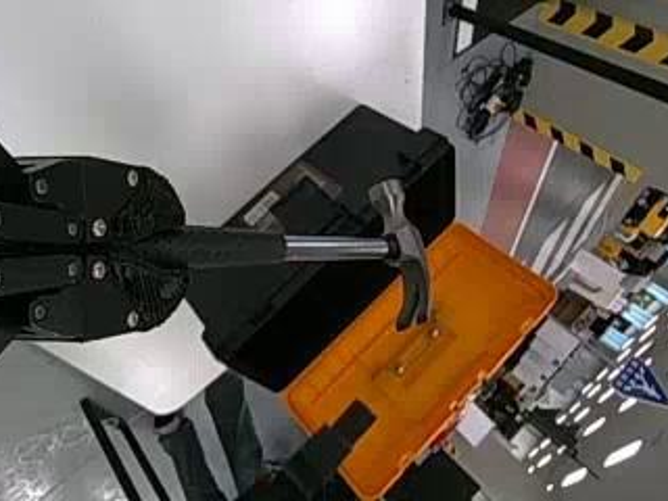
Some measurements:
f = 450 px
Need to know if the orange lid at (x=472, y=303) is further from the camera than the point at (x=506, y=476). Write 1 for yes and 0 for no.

0

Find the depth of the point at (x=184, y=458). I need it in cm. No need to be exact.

209 centimeters

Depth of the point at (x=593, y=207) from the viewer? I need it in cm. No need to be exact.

668 centimeters

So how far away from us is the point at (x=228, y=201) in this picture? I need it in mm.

542 millimeters

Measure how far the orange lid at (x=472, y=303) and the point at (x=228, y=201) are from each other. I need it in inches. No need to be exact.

14 inches

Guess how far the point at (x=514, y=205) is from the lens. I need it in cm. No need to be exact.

398 centimeters

